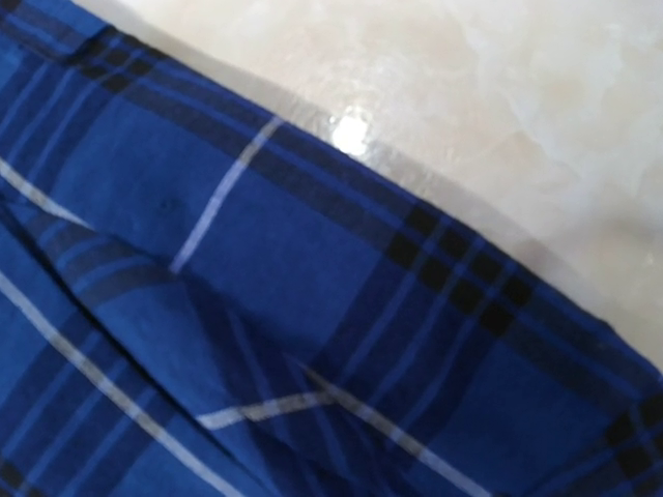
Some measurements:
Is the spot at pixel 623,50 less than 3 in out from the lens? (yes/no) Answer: No.
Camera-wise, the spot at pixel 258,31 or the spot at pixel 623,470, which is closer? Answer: The spot at pixel 623,470.
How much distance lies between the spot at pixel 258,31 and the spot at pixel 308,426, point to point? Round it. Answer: 5 in.
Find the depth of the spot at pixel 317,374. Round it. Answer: 5 in.
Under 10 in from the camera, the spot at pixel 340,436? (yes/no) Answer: Yes.
